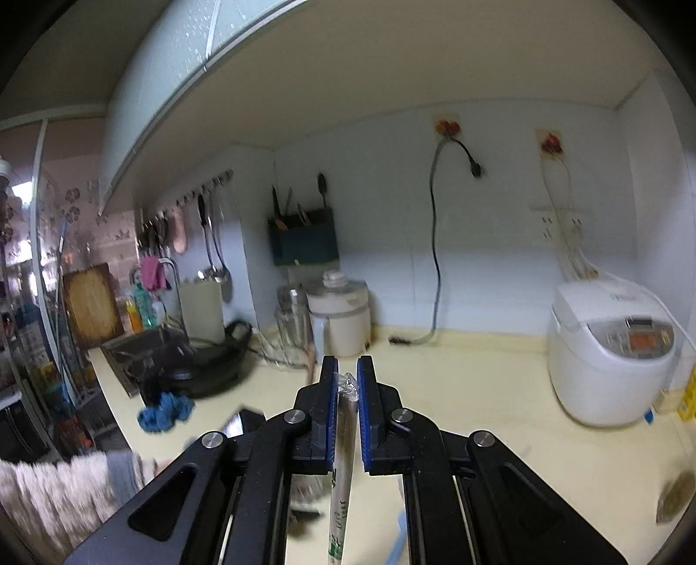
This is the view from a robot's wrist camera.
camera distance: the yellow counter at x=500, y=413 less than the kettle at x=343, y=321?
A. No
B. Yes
B
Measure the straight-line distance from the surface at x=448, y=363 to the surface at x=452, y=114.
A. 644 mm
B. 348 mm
A
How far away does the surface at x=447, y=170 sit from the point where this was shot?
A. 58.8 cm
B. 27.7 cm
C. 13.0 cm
A
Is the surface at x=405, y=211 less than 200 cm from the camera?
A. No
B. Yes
B
